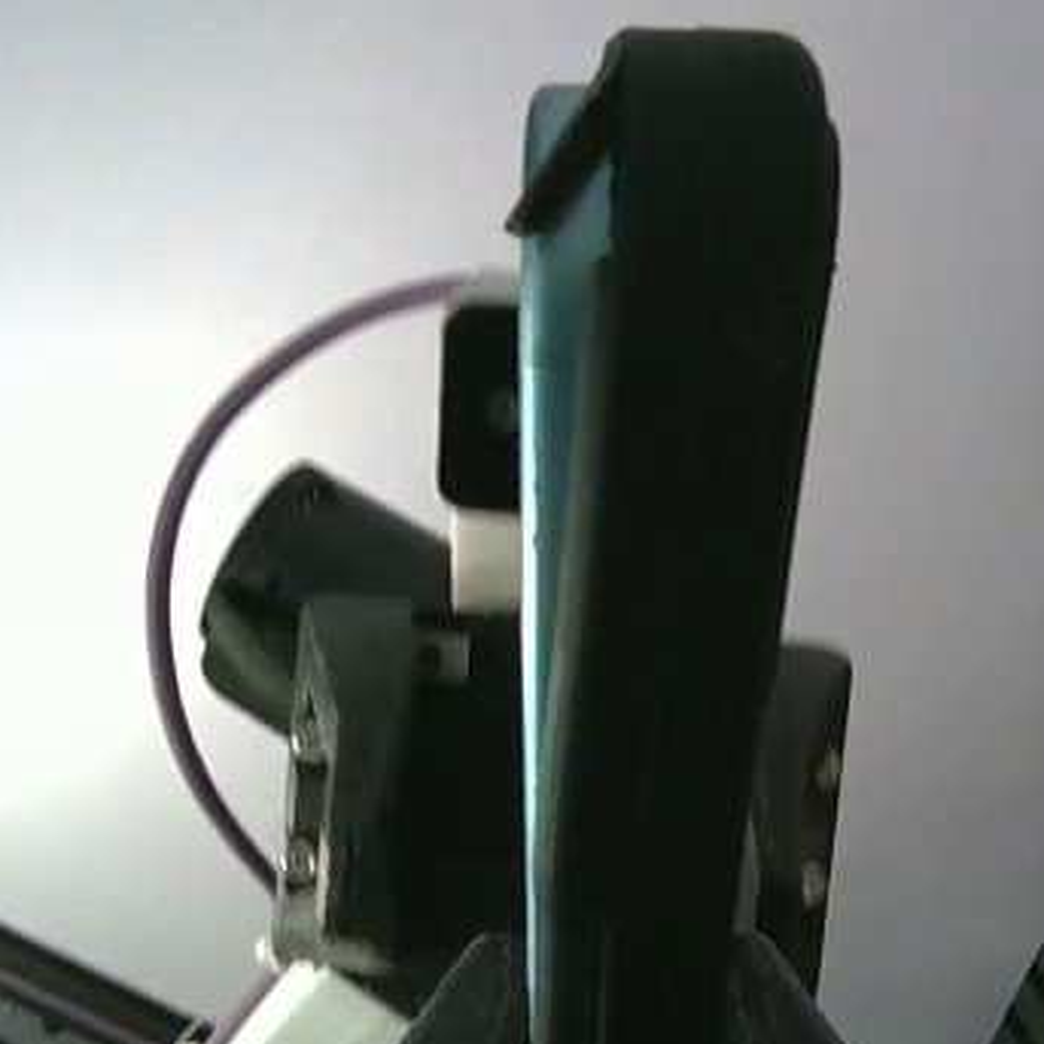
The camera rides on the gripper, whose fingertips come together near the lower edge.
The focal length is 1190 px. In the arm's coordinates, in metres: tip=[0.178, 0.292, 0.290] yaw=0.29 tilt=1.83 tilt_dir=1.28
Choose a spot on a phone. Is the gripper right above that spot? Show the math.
Phone: at (668, 518)
Where the gripper would land: right of the picture
Offset right in the picture ~ 0.031 m (measured in the arm's xy plane; from this camera angle, the point appears left of the landing spot)
Offset up in the picture ~ -0.029 m
Picture right, in the arm's axes = (cos(yaw), sin(yaw)) = (cos(0.29), sin(0.29)) = (0.958, 0.286)
Picture up, in the arm's axes = (-sin(yaw), cos(yaw)) = (-0.286, 0.958)
Move = offset right * picture right + offset up * picture up = 0.031 * (0.958, 0.286) + (-0.029) * (-0.286, 0.958) = (0.038, -0.019) m
New position = tip + move = (0.178, 0.292) + (0.038, -0.019) = (0.216, 0.273) m
Distance to move = sqrt(0.038**2 + (-0.019)**2) = 0.042 m
Lined up (within 0.02 m)? 0.042 >= 0.02, so no
